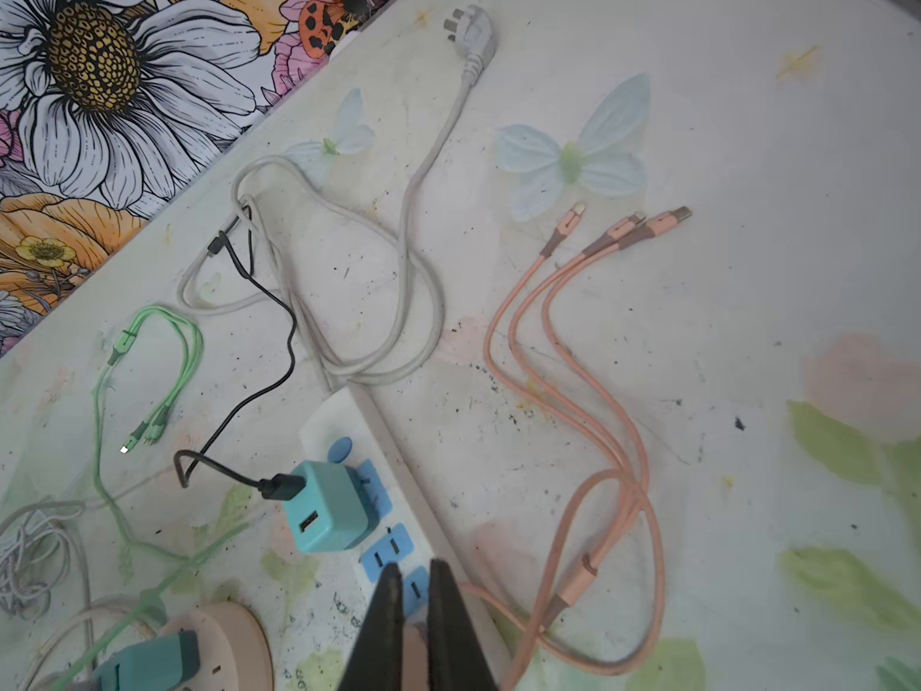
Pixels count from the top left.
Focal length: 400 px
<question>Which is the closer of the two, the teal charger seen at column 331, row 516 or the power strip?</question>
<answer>the teal charger</answer>
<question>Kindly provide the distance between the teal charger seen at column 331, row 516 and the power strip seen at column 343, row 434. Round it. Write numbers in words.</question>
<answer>three inches</answer>
